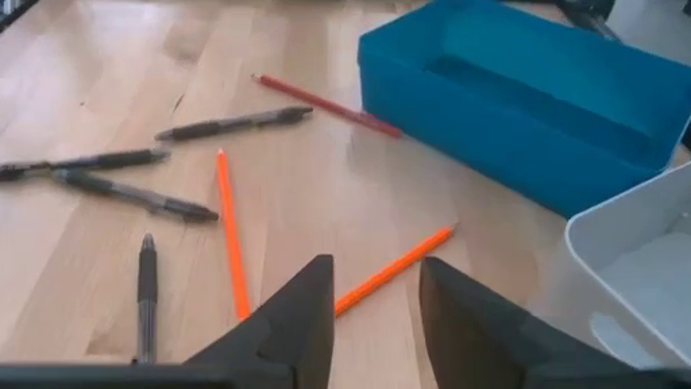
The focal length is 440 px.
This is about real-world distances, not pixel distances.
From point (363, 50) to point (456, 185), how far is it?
0.457 feet

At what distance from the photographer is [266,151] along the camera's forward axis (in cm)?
37.8

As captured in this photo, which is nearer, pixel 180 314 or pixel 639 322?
pixel 639 322

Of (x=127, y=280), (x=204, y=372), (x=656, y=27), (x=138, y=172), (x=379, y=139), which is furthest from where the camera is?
(x=656, y=27)

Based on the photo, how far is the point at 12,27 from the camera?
0.51 m

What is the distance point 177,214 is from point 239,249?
0.189ft

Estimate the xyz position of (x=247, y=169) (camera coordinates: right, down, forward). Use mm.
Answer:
(-80, -20, 360)

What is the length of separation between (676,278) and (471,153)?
0.17 metres

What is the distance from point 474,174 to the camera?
0.37 meters

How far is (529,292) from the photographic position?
0.958 feet

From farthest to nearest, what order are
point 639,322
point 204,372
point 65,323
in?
point 65,323 → point 639,322 → point 204,372

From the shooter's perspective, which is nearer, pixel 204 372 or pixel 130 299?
pixel 204 372

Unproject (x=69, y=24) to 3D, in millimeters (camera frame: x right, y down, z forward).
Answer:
(-334, -205, 527)

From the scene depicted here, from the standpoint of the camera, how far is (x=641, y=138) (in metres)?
0.42

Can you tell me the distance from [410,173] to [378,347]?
16.2 cm

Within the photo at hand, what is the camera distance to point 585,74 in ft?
1.44

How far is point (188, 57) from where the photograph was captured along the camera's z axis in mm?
485

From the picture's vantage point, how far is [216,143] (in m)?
0.38

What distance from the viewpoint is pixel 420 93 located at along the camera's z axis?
0.37 metres

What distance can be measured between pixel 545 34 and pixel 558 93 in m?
0.06

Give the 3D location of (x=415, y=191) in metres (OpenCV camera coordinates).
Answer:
(0.056, -0.003, 0.356)

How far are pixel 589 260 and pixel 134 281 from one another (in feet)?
0.96

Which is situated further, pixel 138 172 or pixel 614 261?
pixel 138 172
